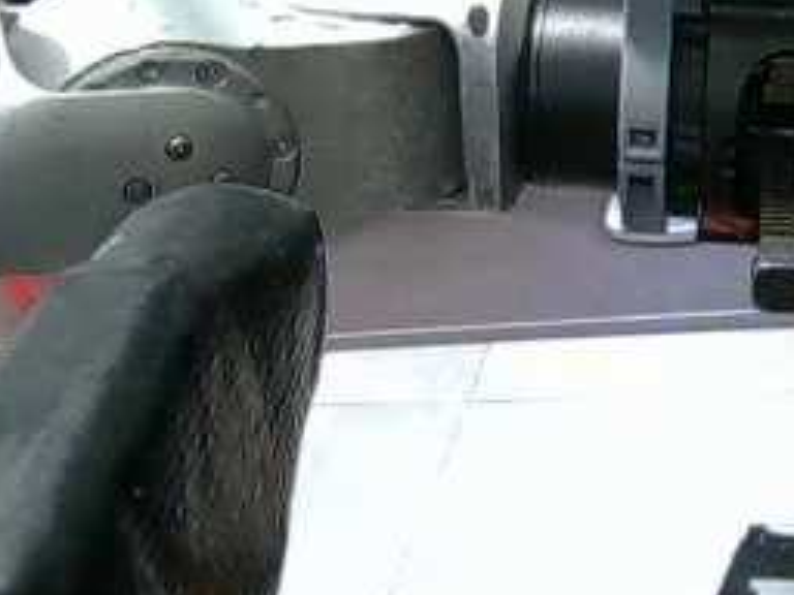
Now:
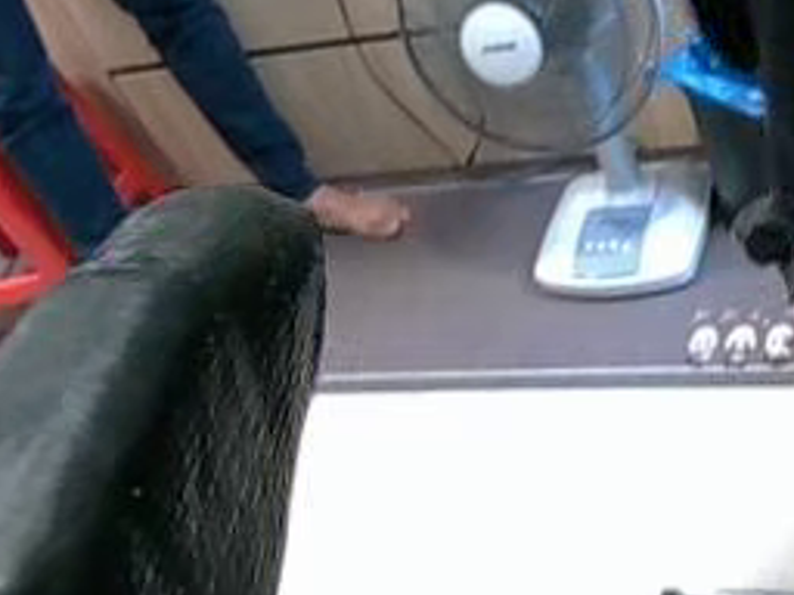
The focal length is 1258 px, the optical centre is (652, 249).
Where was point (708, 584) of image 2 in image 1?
[793, 518]
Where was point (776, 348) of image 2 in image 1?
out of view
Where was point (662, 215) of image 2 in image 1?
hidden
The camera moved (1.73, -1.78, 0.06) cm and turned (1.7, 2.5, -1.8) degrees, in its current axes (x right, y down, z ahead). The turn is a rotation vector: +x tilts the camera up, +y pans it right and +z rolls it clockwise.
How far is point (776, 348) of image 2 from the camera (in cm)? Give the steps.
In image 1: out of view, so can't triangulate
Estimated depth ≈ 117.5 cm
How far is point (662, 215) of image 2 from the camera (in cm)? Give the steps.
In image 1: hidden, so can't triangulate
Estimated depth ≈ 133.5 cm
